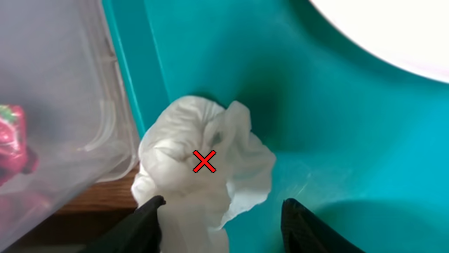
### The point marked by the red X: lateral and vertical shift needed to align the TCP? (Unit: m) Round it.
left by 0.01 and up by 0.01

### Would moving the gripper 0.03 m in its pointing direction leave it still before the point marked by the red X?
No

